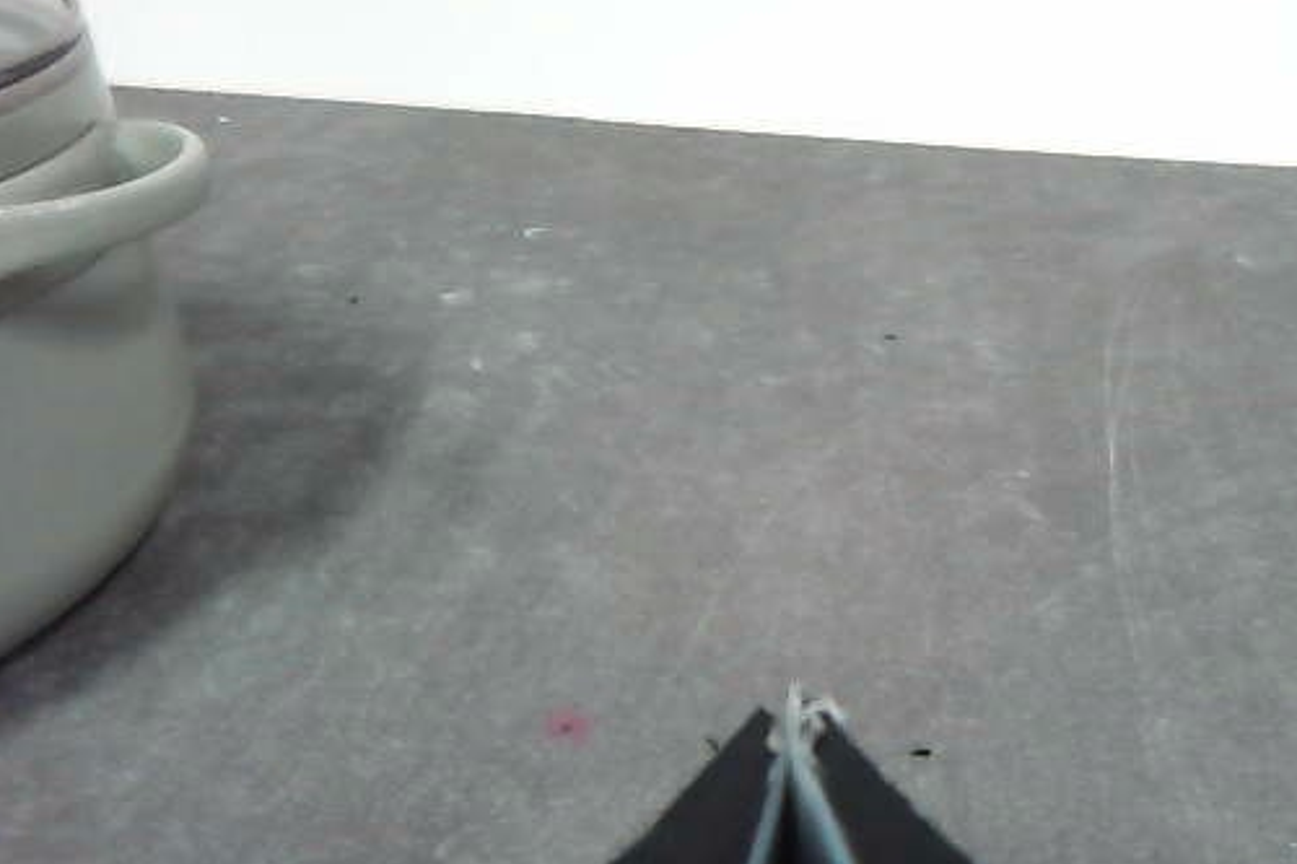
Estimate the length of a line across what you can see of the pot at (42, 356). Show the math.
Real size ≈ 14.9 cm
Edge pixels: (80, 11), (80, 600)
Size in pixels = 600 − 11 = 589 px
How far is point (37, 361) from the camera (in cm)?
25.9
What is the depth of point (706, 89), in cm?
70.6
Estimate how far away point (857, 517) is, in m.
0.380
